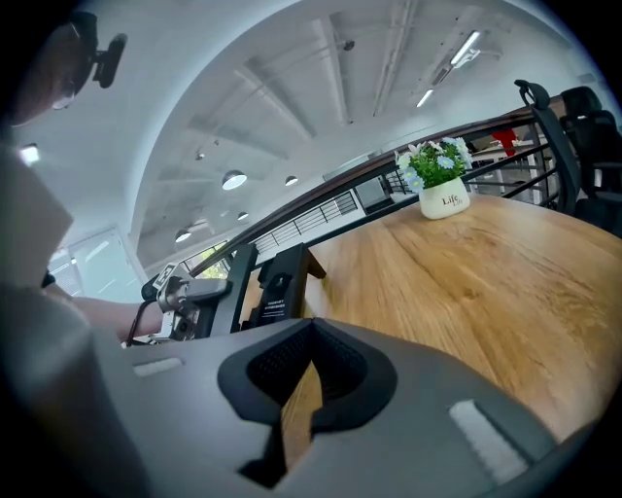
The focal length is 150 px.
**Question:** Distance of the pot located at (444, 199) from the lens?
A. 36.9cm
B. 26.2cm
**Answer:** B. 26.2cm

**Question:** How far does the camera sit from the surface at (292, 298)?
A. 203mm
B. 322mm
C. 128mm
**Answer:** A. 203mm

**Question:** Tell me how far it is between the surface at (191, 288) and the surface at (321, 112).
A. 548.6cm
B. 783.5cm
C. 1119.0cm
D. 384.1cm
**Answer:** A. 548.6cm

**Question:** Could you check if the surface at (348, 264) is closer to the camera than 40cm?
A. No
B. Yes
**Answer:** B. Yes

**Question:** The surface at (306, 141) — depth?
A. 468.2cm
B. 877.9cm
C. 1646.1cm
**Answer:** A. 468.2cm

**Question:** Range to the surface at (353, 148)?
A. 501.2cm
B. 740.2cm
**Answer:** A. 501.2cm

